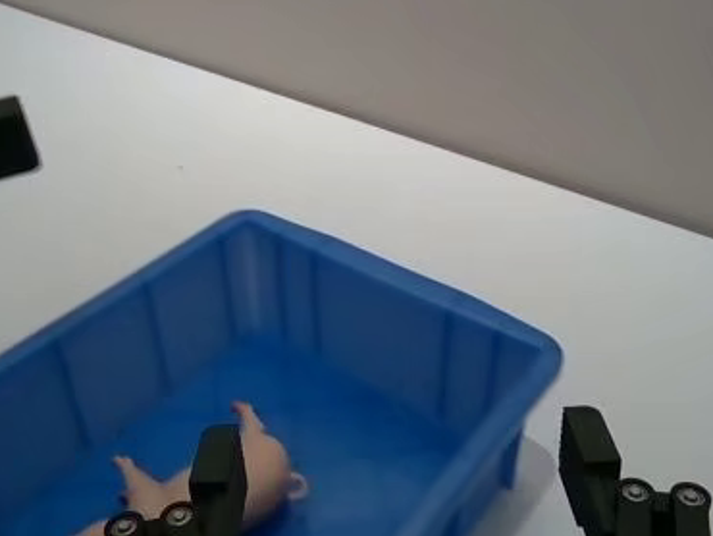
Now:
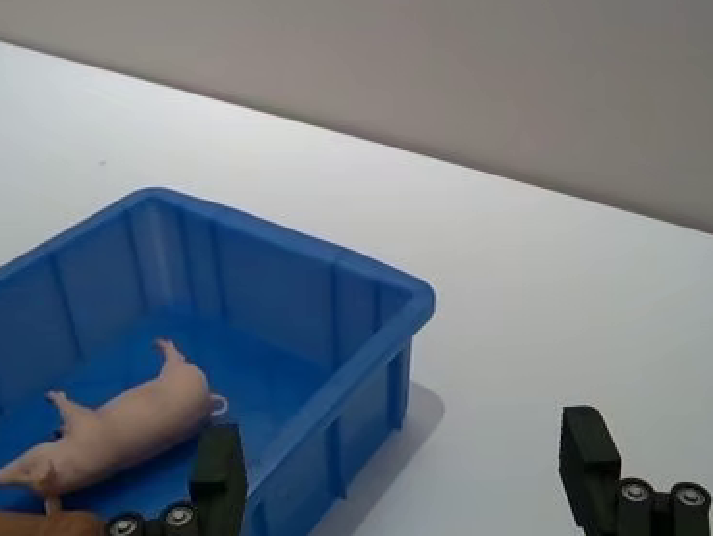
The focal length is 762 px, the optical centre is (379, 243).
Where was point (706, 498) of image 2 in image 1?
on the gripper
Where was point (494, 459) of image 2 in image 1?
hidden
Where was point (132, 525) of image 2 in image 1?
on the gripper
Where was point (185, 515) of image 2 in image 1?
on the gripper
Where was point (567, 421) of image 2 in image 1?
on the gripper
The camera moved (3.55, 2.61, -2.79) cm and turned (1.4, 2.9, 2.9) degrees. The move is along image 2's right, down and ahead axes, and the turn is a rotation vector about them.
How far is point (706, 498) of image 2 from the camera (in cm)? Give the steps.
Match in image 1: it moves with the camera, so can't triangulate
Depth by eye ≈ 14.8 cm
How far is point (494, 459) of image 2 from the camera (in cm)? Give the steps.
Match in image 1: hidden, so can't triangulate
Depth by eye ≈ 34.4 cm
